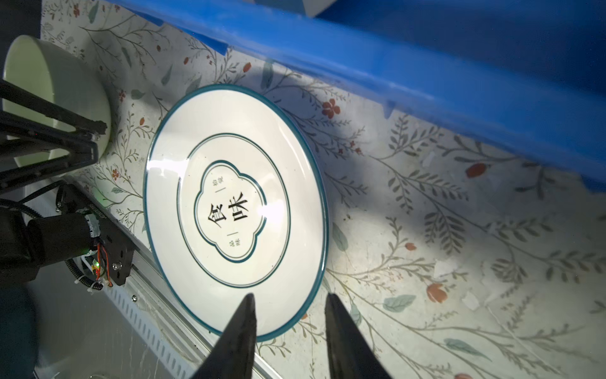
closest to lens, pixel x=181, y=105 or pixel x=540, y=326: pixel x=540, y=326
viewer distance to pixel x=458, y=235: 13.7 centimetres
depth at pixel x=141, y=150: 27.6 centimetres
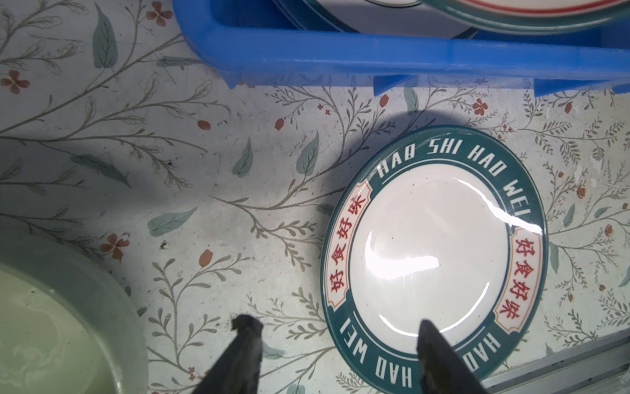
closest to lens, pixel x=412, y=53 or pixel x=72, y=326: pixel x=412, y=53
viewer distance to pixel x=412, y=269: 22.8 centimetres
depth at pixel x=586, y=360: 28.8 centimetres
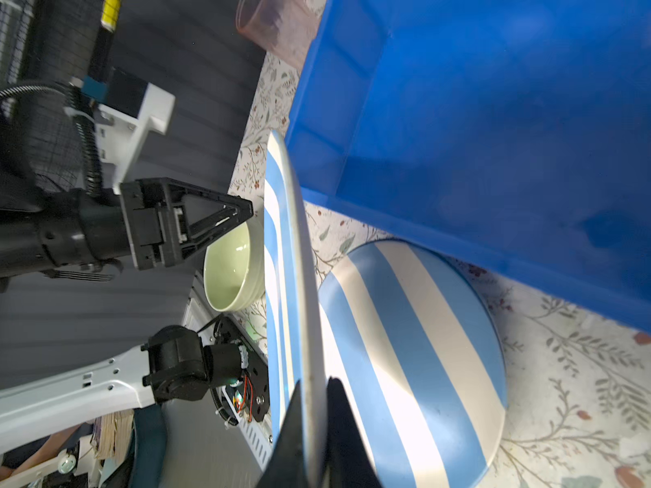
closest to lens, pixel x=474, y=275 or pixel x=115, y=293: pixel x=474, y=275
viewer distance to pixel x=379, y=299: 25.7 centimetres
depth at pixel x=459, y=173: 25.8 centimetres
